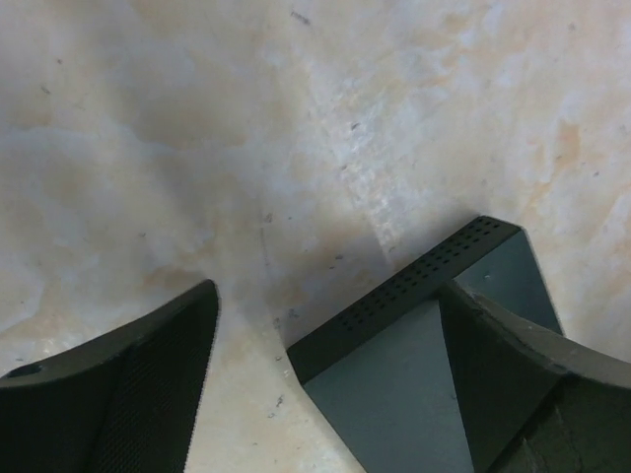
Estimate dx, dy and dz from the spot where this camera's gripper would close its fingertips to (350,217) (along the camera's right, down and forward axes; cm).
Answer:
(0.9, -2.7, 1.3)

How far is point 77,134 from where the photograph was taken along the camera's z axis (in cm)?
13.1

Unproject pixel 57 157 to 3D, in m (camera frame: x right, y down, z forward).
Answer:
(-0.078, -0.024, 0.131)

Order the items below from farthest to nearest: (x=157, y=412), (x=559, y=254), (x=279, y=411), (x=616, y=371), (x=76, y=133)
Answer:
(x=559, y=254) > (x=279, y=411) > (x=76, y=133) > (x=157, y=412) > (x=616, y=371)

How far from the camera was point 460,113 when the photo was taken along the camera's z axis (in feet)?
0.54

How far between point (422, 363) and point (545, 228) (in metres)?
0.09

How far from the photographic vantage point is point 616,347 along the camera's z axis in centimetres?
22.3

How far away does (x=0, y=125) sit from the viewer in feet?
0.41

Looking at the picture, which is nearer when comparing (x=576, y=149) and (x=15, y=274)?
(x=15, y=274)

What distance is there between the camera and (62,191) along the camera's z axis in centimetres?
13.4

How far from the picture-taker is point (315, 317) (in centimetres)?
16.9

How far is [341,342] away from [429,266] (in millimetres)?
46

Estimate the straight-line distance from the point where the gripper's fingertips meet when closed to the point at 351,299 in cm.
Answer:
2.5

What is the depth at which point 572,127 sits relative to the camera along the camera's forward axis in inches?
7.08

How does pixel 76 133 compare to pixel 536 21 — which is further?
pixel 536 21

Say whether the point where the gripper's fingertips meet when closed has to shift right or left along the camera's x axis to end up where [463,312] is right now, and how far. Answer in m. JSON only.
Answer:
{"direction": "right", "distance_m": 0.038}

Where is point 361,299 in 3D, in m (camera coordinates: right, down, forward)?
(0.019, 0.025, 0.171)

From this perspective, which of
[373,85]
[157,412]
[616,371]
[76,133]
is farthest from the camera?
[373,85]

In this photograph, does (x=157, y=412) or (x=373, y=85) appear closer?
(x=157, y=412)

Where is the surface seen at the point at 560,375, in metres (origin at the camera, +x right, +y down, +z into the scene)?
(0.042, 0.024, 0.071)

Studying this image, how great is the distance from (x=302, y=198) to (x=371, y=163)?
0.096 feet

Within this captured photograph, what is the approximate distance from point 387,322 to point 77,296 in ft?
0.35

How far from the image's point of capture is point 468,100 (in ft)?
0.54

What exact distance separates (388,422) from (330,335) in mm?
40

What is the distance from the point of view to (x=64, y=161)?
0.13m

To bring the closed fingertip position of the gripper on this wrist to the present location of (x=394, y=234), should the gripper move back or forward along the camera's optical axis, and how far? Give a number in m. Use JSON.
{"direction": "forward", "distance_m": 0.020}

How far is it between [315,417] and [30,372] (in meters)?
0.13
